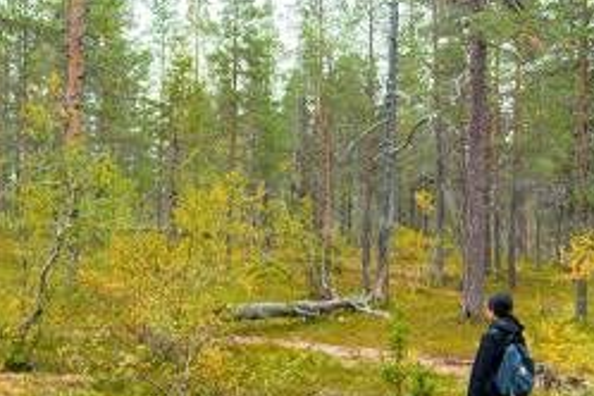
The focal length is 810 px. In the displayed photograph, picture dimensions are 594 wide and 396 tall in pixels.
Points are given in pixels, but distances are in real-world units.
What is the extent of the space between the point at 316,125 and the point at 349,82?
3169 millimetres

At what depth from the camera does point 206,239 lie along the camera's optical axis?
1337 cm

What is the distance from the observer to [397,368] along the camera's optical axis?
287 inches

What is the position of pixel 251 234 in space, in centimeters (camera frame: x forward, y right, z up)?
(1653, -95, -75)

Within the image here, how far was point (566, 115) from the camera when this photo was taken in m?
30.9

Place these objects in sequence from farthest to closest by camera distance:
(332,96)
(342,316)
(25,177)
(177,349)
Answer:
(332,96) > (342,316) > (25,177) > (177,349)

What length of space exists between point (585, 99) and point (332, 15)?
1723cm

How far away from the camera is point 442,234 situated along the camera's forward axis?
40454mm

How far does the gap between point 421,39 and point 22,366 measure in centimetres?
3489

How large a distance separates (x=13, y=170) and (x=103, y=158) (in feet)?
16.2

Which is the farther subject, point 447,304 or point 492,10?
point 447,304

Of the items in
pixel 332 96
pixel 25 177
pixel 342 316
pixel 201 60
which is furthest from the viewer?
pixel 201 60

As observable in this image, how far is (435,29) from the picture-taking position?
31.7 m

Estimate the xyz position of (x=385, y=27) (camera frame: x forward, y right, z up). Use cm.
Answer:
(4217, 444, 879)

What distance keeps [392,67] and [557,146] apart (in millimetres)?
10717

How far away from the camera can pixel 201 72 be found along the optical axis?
46206 millimetres

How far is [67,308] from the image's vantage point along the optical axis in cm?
1733

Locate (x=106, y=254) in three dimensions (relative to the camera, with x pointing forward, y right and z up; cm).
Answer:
(1377, -332, -97)

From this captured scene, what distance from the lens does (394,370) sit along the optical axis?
24.0ft

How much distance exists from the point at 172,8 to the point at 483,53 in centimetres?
2534

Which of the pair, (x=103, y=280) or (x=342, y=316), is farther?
(x=342, y=316)

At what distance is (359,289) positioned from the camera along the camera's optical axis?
33.6m

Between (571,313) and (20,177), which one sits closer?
(20,177)
